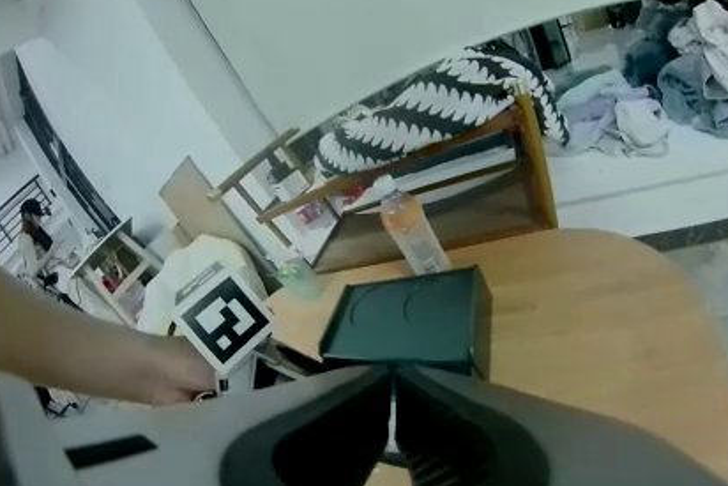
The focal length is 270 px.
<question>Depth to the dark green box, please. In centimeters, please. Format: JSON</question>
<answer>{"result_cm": 34.2}</answer>
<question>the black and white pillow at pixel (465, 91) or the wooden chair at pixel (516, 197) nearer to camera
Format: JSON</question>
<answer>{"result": "black and white pillow"}</answer>
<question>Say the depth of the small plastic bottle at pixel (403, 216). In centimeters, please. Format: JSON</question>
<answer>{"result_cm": 39.0}</answer>
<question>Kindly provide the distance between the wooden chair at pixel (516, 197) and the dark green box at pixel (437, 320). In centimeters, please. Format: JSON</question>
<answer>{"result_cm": 38.1}</answer>
